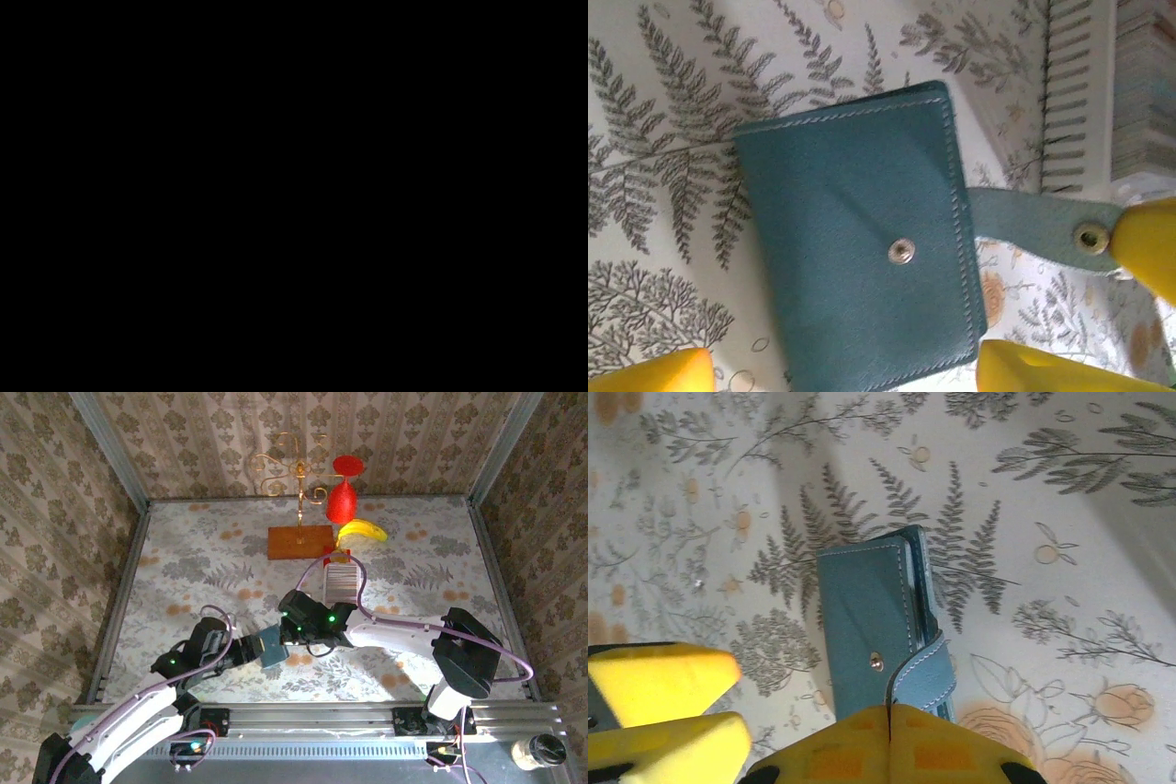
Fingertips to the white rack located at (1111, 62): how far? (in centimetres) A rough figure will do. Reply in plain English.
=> The distance separating the white rack located at (1111, 62) from the fingertips is 22 centimetres.
